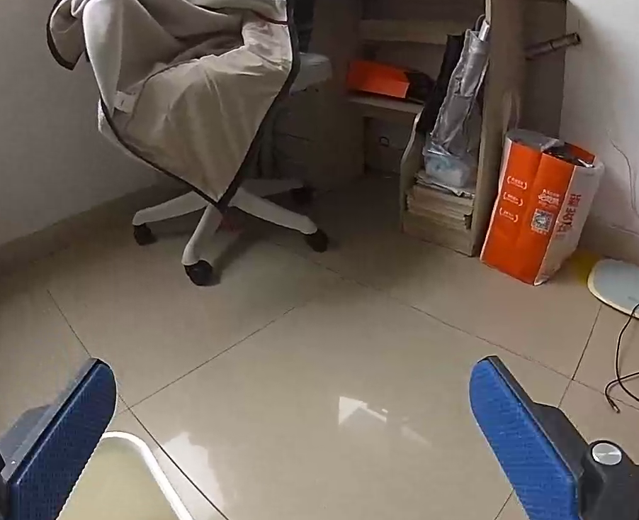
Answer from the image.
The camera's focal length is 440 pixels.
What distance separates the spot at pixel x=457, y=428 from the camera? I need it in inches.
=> 26.6in.
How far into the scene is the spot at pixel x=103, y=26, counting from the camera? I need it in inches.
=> 27.6in.
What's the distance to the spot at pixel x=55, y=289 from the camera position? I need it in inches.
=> 40.8in.
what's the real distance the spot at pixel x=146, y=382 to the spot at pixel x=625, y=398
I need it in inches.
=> 36.6in.
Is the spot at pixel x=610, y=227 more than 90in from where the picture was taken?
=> No.
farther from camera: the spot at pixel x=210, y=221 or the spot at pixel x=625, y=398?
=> The spot at pixel x=210, y=221.
